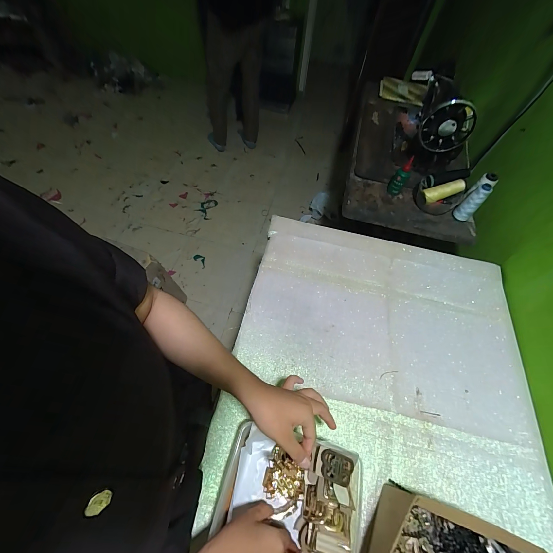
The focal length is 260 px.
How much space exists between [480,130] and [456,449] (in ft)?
3.219

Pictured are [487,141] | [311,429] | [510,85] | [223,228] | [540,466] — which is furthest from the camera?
[223,228]

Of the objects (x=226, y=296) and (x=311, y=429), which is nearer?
(x=311, y=429)

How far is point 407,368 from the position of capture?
53.2cm

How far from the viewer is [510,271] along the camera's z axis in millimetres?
636

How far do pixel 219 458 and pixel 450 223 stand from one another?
81.8 centimetres

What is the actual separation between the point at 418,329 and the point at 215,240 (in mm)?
1252

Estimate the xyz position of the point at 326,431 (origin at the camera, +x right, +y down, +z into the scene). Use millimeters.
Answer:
(92, 283, 475)

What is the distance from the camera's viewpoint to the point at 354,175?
2.700ft

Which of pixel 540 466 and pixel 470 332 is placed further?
pixel 470 332

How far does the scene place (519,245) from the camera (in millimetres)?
622

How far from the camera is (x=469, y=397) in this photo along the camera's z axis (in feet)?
1.675

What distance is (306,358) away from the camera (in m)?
0.535

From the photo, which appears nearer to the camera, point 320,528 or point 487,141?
point 320,528

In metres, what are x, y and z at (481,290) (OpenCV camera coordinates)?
(0.488, 0.034, 0.618)

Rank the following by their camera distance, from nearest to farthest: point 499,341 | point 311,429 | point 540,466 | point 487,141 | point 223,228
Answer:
point 311,429 → point 540,466 → point 499,341 → point 487,141 → point 223,228

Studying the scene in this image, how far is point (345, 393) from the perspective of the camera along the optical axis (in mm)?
504

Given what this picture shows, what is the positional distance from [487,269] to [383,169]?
402 mm

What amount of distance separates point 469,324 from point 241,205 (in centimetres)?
146.6

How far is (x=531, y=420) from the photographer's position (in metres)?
0.485

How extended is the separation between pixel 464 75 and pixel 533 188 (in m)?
0.399

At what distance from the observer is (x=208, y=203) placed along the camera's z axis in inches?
66.83

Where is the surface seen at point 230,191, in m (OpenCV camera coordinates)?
(-0.312, -0.575, 1.768)
